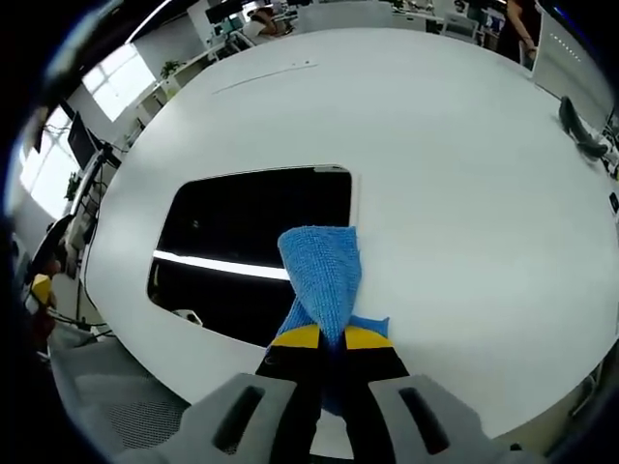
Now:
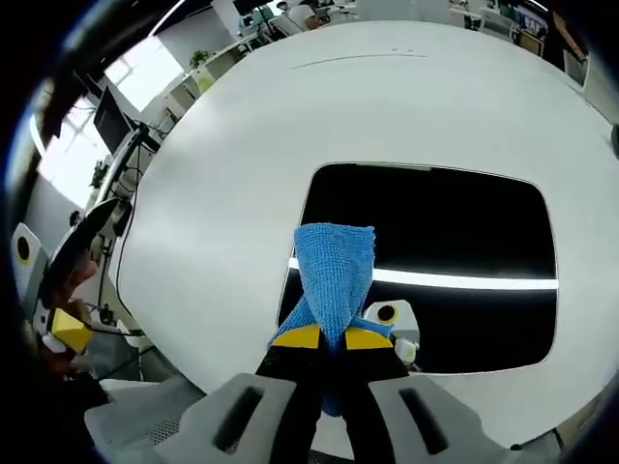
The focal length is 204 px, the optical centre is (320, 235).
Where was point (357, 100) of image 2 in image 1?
[222, 124]
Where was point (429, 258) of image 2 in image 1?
[208, 241]
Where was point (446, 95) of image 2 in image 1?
[296, 100]
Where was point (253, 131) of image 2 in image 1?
[162, 158]
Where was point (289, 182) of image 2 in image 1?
[164, 196]
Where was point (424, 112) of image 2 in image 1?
[261, 124]
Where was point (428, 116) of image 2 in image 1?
[262, 126]
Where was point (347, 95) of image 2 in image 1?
[220, 120]
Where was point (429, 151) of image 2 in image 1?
[243, 158]
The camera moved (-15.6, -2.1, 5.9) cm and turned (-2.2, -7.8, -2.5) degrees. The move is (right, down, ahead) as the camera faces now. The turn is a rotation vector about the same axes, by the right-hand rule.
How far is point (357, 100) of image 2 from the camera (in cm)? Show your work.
Same point in image 1: (222, 124)
Lens distortion: too large to triangulate
Depth ≈ 21.3 cm
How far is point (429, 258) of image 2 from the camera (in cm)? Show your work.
Same point in image 1: (208, 241)
Lens distortion: too large to triangulate
Depth ≈ 12.6 cm
